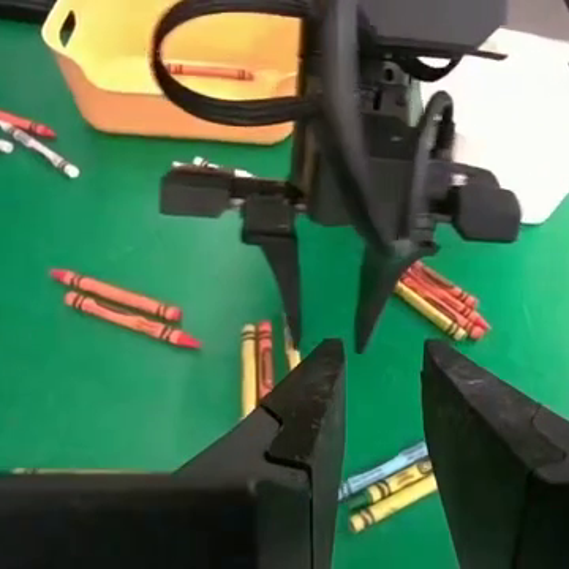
- How far is the yellow-green crayon at 388,506 from me, looking through this camera? Roughly is fine. Spell it out.
- two hundred seventy-two millimetres
